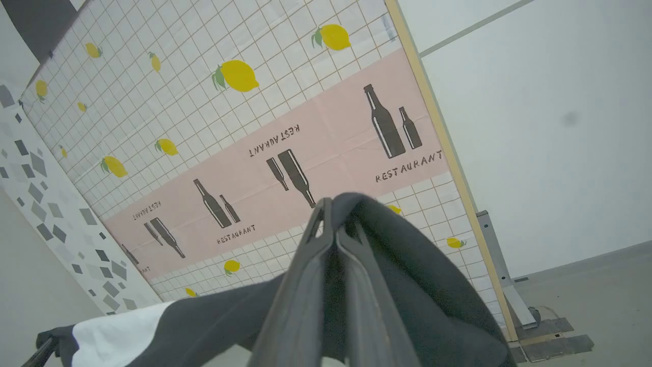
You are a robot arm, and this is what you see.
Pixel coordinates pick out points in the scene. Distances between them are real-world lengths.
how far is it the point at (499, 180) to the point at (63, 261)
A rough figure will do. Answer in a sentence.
Measured in 3D, the distance from the point at (499, 180) to the point at (63, 261) is 1.93 m.

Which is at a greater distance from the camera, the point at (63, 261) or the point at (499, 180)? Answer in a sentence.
Of the point at (63, 261) and the point at (499, 180), the more distant from the viewpoint is the point at (63, 261).

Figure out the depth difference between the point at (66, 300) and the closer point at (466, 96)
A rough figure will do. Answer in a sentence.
The depth gap between the point at (466, 96) and the farther point at (66, 300) is 0.47 m.

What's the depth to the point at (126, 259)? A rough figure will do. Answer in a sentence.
Judging by eye, the point at (126, 259) is 1.04 m from the camera.

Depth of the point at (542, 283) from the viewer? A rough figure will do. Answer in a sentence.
The distance between the lens and the point at (542, 283) is 0.82 m.

